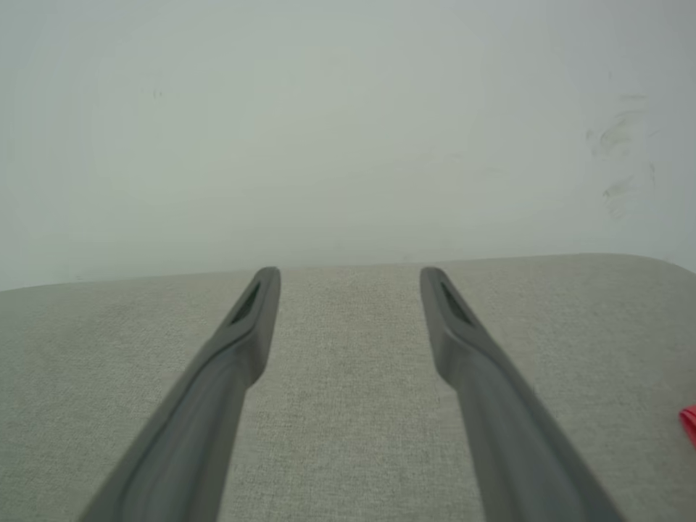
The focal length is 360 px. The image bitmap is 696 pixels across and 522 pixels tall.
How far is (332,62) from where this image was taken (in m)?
0.549

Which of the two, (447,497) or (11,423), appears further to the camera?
(11,423)

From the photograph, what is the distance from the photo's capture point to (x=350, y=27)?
0.525 m

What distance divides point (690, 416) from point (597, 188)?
1.573 ft

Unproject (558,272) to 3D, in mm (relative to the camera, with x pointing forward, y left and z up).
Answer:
(419, -249, -13)

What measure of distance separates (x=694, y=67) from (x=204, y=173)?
2.614 feet

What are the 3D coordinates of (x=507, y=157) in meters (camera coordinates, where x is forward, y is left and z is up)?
(0.585, -0.263, 0.171)

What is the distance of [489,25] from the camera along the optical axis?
1.650 feet

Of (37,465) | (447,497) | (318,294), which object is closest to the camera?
(447,497)

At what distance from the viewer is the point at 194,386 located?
0.070 meters

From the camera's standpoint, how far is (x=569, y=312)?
0.343 meters

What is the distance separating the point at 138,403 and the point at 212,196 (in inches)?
18.01

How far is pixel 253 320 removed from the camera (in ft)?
0.284

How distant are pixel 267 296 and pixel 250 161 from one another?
0.590 m

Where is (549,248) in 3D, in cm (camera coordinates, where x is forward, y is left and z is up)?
(64.7, -36.7, 2.3)

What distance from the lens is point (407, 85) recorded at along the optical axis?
55.2 cm

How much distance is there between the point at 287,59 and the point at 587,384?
22.55 inches

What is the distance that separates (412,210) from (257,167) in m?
0.289

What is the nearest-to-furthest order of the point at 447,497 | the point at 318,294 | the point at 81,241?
the point at 447,497 < the point at 318,294 < the point at 81,241

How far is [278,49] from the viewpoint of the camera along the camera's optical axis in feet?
1.800

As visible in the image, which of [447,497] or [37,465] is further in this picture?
[37,465]

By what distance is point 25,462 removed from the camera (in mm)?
254

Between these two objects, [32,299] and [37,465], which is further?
[32,299]
